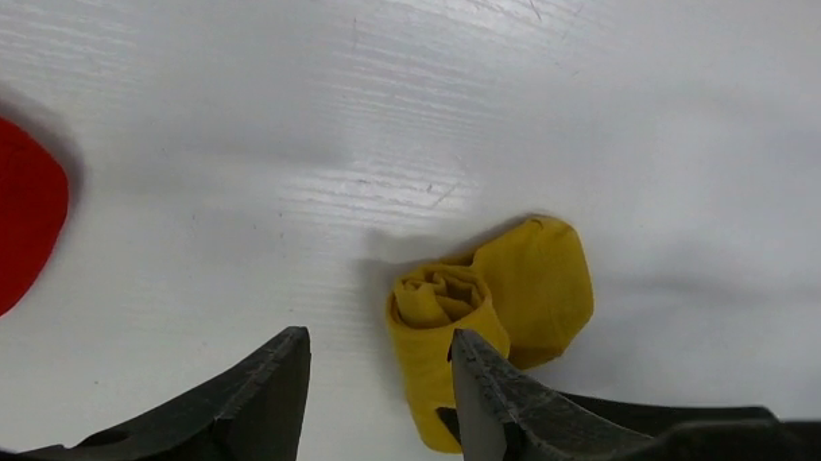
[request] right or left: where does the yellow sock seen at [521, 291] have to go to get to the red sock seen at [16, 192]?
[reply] Left
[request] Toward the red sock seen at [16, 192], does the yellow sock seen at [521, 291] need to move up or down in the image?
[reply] Up
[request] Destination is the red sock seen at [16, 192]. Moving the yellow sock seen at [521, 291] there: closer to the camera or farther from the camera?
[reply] Closer
